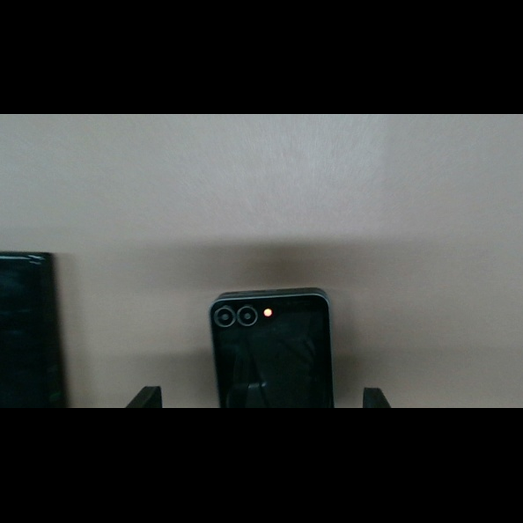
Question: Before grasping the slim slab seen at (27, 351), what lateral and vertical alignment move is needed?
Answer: Left 0.149 m, up 0.006 m.

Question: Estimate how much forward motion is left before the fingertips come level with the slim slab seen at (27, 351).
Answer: 0.045 m.

